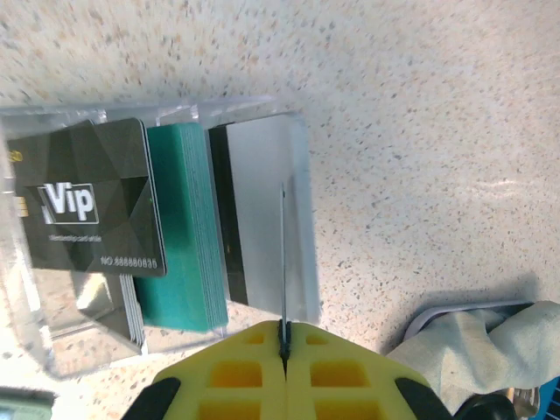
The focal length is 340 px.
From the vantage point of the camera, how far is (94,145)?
11.7 centimetres

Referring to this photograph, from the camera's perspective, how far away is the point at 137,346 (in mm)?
135

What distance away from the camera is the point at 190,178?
133 mm

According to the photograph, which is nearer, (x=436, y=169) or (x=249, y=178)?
(x=249, y=178)

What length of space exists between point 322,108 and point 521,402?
1.284ft

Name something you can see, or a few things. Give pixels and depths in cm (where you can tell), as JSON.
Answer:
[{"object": "teal cards", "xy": [175, 263], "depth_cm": 14.0}, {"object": "clear box", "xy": [297, 131]}]

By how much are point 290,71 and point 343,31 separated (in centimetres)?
5.3

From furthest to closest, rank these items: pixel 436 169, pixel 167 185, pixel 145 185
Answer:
pixel 436 169 → pixel 167 185 → pixel 145 185

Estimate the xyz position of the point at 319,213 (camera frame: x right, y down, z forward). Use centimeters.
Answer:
(2.7, 0.0, 24.0)

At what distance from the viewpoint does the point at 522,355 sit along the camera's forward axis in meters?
0.312

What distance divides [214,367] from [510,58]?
40.2 centimetres

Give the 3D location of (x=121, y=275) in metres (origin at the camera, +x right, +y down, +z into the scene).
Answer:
(-0.060, 0.023, 0.129)

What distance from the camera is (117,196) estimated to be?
0.385 feet

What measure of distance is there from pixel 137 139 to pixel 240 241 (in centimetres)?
6.9

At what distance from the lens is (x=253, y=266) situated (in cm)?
15.8

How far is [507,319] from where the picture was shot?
1.125ft

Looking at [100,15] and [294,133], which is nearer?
[294,133]

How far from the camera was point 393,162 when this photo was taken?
0.269 meters
